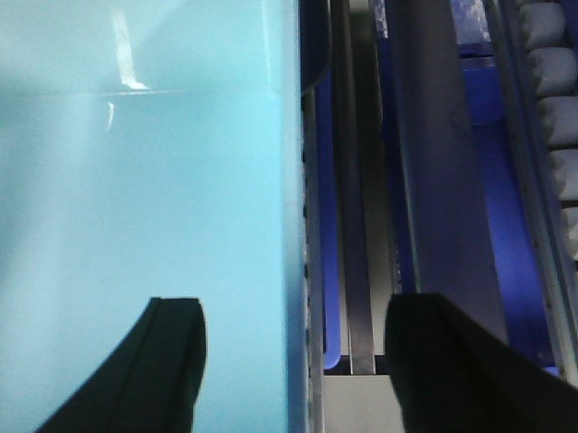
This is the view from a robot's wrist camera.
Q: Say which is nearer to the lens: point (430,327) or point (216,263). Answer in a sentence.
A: Of point (430,327) and point (216,263), nearest the camera position is point (430,327).
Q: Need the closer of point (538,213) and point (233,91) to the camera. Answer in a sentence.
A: In this photo, of point (538,213) and point (233,91), the one closer to the camera is point (233,91).
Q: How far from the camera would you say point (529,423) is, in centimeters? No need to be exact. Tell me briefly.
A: The scene depth at point (529,423) is 6 centimetres.
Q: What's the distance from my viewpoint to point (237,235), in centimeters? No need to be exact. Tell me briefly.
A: Along the camera's viewing axis, point (237,235) is 22 centimetres out.
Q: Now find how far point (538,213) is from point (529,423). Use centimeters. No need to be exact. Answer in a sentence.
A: The real-world distance between point (529,423) and point (538,213) is approximately 25 centimetres.
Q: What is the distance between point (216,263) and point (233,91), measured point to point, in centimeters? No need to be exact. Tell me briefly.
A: distance from point (216,263) to point (233,91) is roughly 9 centimetres
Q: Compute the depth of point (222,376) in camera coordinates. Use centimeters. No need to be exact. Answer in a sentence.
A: As far as I can tell, point (222,376) is 24 centimetres from the camera.
